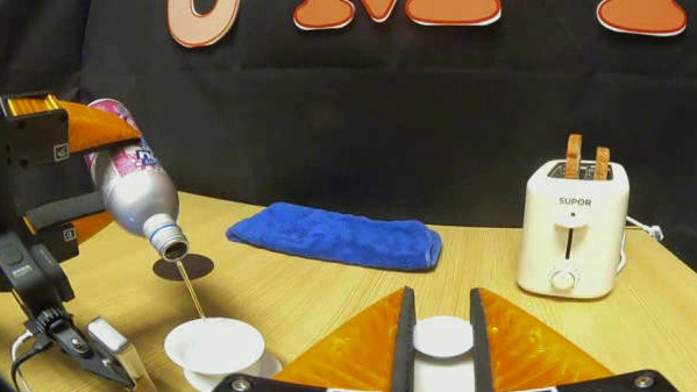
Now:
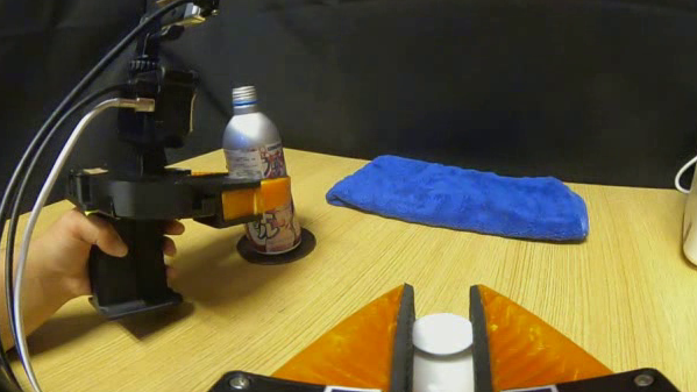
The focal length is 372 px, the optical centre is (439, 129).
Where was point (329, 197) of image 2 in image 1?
[228, 234]
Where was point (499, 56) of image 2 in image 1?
[365, 117]
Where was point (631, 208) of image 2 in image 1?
[485, 244]
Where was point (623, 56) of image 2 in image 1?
[468, 113]
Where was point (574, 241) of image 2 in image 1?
[420, 270]
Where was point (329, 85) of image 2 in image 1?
[232, 140]
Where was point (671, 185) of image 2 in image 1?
hidden
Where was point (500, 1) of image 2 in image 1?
[365, 70]
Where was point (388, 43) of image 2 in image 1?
[277, 106]
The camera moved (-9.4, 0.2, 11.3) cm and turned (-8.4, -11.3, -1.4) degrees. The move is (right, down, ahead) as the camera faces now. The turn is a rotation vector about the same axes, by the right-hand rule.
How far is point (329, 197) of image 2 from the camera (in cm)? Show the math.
Same point in image 1: (228, 234)
Lens distortion: too large to triangulate
Depth by eye ≈ 54.9 cm
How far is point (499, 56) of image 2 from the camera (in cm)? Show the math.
Same point in image 1: (365, 117)
Lens distortion: too large to triangulate
Depth by eye ≈ 56.4 cm
